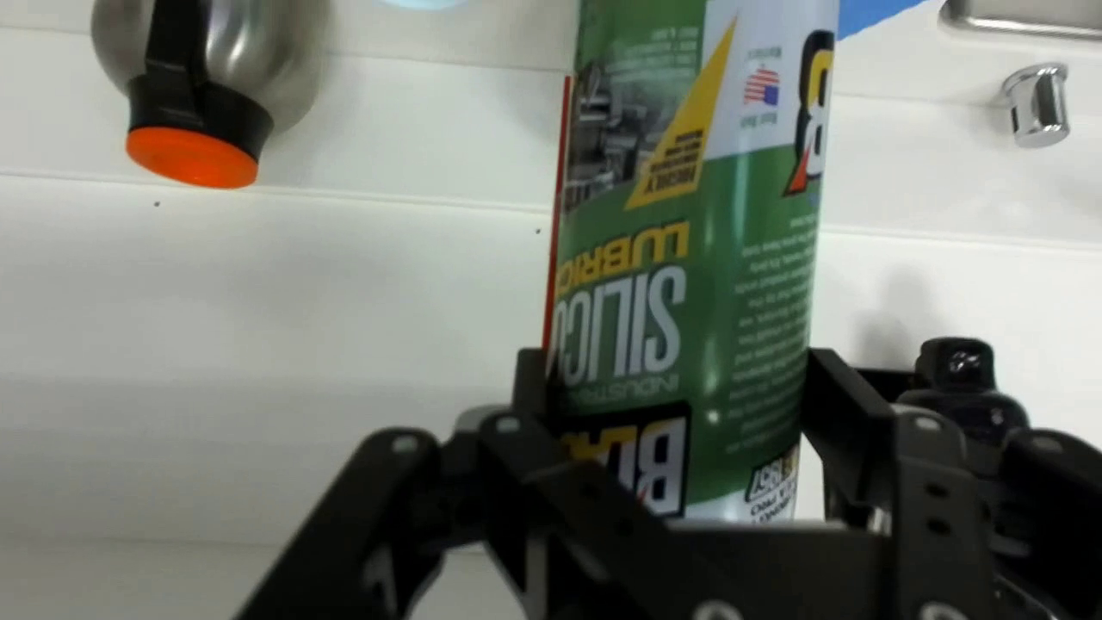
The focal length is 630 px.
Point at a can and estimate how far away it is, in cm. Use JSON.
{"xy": [686, 209], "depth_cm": 12.7}
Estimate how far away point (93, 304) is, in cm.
56.8
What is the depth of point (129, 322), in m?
0.57
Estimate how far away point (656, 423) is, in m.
0.13
